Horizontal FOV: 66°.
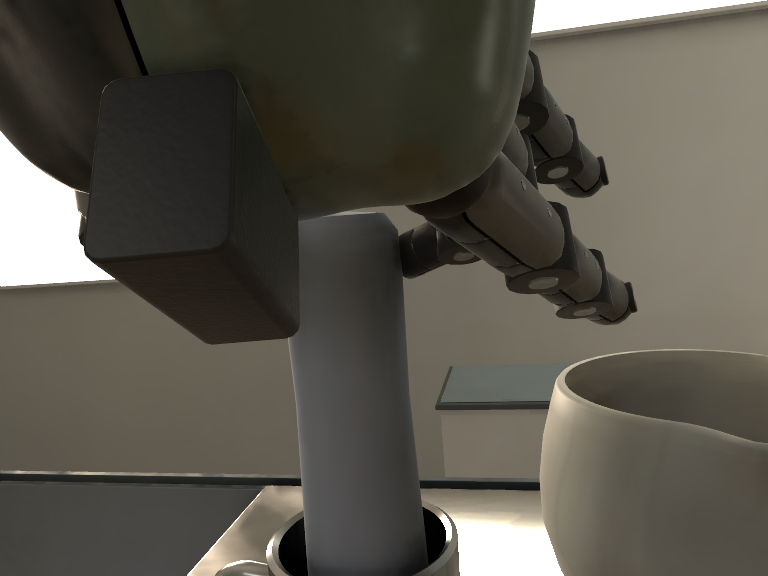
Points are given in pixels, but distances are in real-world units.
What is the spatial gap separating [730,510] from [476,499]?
0.297m

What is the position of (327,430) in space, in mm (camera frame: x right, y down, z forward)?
(-18, 45, 187)

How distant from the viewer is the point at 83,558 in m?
0.602

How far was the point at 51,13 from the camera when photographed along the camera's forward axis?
2.47 inches

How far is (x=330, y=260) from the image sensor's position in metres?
0.180

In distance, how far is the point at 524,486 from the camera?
504mm

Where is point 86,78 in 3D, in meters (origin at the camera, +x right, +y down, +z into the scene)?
(-0.034, -0.024, 0.067)

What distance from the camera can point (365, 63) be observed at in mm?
71

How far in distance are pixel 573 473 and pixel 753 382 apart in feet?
0.418

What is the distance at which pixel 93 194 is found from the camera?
0.187 feet

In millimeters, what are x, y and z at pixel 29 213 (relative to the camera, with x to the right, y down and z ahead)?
(-1259, -265, 2107)

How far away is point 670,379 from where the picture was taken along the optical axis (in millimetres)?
327

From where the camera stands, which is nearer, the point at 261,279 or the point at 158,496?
the point at 261,279

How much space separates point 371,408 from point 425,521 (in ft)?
0.238

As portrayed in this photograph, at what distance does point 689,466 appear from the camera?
0.701 feet

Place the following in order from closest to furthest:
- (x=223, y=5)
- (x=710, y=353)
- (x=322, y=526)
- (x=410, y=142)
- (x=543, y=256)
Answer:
(x=223, y=5), (x=410, y=142), (x=543, y=256), (x=322, y=526), (x=710, y=353)

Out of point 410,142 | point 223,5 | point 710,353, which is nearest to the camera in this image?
point 223,5

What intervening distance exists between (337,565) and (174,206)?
16.6cm

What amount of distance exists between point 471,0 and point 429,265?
0.395 feet

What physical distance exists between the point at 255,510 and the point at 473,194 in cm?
45.9

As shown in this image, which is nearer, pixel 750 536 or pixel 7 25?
pixel 7 25

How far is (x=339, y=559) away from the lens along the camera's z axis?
7.48 inches
